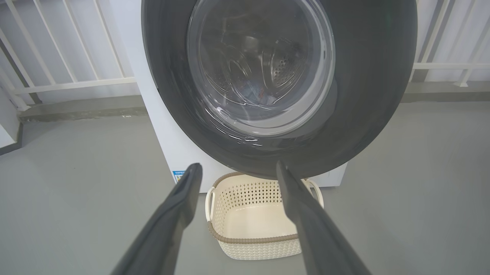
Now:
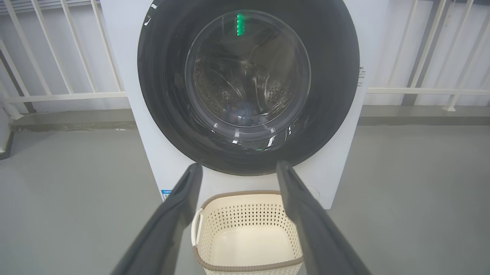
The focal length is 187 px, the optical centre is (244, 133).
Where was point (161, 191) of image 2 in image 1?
[173, 172]
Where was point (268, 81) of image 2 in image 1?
[274, 59]
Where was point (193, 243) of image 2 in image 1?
[208, 219]
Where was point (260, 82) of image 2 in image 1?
[266, 60]
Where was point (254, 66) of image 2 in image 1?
[260, 43]
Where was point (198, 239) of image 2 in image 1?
[212, 215]
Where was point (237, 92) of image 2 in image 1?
[243, 72]
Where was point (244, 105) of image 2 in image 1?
[250, 84]
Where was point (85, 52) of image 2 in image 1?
[86, 39]
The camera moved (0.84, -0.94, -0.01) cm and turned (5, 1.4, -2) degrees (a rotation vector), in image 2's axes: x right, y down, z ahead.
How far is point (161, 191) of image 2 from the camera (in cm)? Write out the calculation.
Match in image 1: (173, 172)
Lens distortion: small
Without the rotation = (173, 172) rotated by (-5, -1.4, 2) degrees = (164, 187)
Shift in y = 187 - 191 = -4 px, too small to triangulate
Depth ~ 56.4 cm
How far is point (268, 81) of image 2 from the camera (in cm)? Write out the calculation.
Match in image 1: (274, 59)
Lens distortion: small
Without the rotation = (274, 59) rotated by (-5, -1.4, 2) degrees = (271, 78)
Shift in x = 271 - 268 = 3 px, too small to triangulate
Depth ~ 45.6 cm
